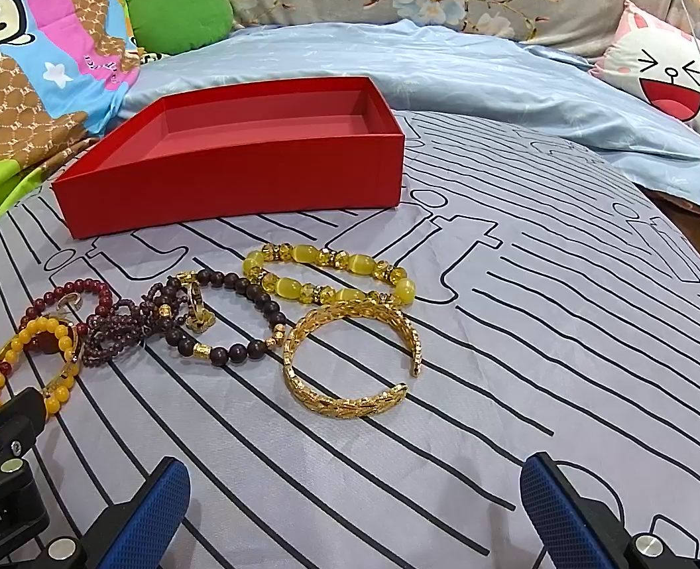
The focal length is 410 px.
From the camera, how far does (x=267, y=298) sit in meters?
0.195

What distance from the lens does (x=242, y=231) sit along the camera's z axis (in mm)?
250

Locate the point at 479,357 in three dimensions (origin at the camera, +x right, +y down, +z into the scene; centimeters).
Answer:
(5.6, 3.1, 17.0)

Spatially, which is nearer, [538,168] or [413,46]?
[538,168]

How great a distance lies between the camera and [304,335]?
182 millimetres

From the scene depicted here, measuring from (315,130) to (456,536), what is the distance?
15.25 inches

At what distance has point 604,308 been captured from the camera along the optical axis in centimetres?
19.5

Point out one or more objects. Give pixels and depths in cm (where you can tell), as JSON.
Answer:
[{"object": "dark brown bead bracelet", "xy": [234, 353]}, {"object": "pale yellow stone bracelet", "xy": [333, 272]}, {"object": "empty red box", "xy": [234, 180], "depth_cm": 24.8}, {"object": "rabbit cushion", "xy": [665, 67]}, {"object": "gold cuff", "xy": [345, 406], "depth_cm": 14.9}, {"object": "blue blanket", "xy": [486, 74], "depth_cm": 61.4}]

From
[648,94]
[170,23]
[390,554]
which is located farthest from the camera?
[170,23]

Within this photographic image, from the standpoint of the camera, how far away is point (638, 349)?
17.1 cm

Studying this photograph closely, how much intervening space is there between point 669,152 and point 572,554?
0.701 metres

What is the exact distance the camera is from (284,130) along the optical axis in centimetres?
41.4

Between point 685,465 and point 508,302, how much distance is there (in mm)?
120

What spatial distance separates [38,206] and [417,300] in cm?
37.5

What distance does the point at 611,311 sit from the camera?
193 millimetres

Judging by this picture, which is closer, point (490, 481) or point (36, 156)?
point (490, 481)

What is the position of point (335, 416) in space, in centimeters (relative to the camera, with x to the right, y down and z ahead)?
(-0.6, 5.0, 14.9)

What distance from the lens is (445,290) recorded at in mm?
205
